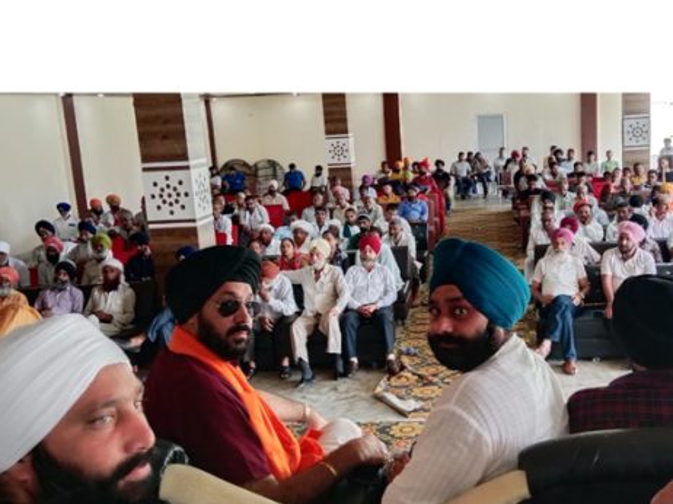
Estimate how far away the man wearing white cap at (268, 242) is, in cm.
517.6
